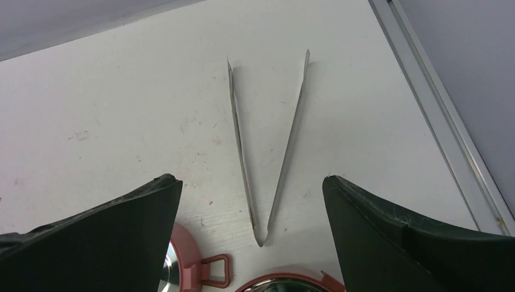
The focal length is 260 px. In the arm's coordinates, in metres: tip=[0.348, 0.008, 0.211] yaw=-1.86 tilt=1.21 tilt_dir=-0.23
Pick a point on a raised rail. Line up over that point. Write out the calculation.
Raised rail: at (450, 121)
Where the gripper would land: (277, 211)
Offset right in the picture ≈ 0.241 m
Offset up in the picture ≈ 0.117 m
Picture right, in the arm's axes = (cos(yaw), sin(yaw)) = (cos(-1.86), sin(-1.86)) = (-0.285, -0.958)
Picture up, in the arm's axes = (-sin(yaw), cos(yaw)) = (0.958, -0.285)
Move = offset right × picture right + offset up × picture up = 0.241 × (-0.285, -0.958) + 0.117 × (0.958, -0.285) = (0.043, -0.264) m
Goal = tip + move = (0.348, 0.008) + (0.043, -0.264) = (0.391, -0.256) m
Distance to move = √(0.043² + (-0.264)²) = 0.267 m
Lined up to begin with (within 0.02 m)? 0.267 ≥ 0.02, so no
